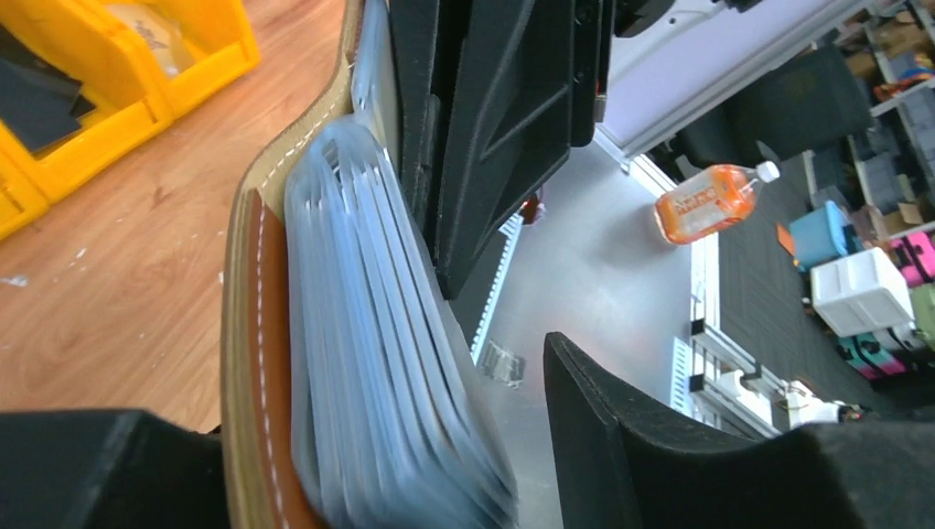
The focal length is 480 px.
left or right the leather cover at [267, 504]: left
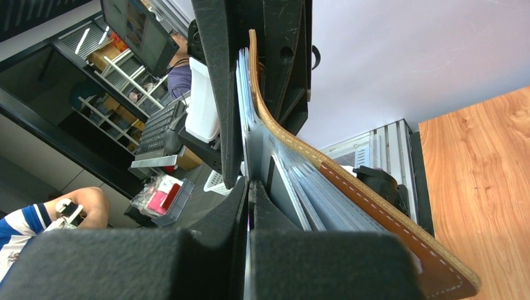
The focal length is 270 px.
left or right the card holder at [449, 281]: right
